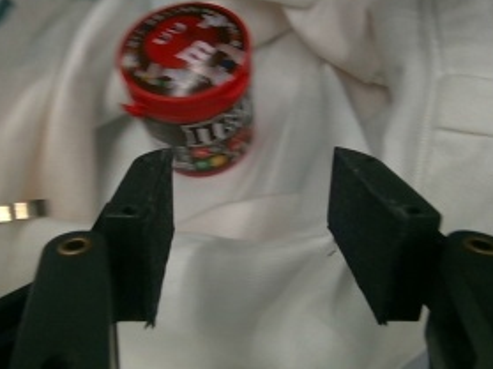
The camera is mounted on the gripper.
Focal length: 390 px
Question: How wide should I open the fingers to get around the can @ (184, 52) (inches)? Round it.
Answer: Something like 2 in.

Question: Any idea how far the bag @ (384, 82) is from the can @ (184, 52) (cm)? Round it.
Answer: The distance is about 13 cm.

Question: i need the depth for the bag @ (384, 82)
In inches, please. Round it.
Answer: Maybe 9 in.

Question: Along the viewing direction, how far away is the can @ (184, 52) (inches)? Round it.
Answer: About 7 in from the camera.

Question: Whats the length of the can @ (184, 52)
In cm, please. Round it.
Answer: 9 cm, roughly.

